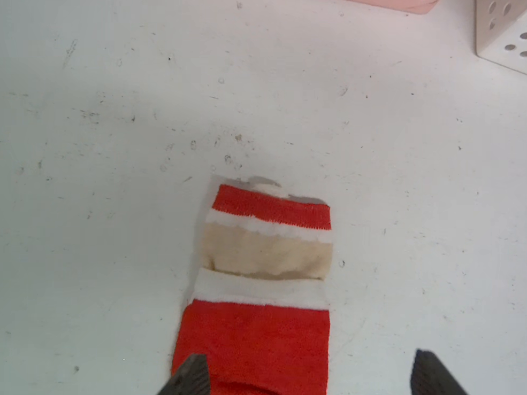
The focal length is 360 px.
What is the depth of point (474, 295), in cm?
24.1
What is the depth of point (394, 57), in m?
0.28
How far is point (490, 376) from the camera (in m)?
0.23
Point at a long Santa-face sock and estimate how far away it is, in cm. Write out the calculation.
Location: (257, 316)
Endpoints: (177, 338), (328, 341)
Apparent span = sqrt((328 - 177)^2 + (341 - 338)^2) = 151 px
True span: about 8.1 cm
Distance from the camera = focal length * true span / apparent span = 360 * 8.1 / 151 = 19.3 cm
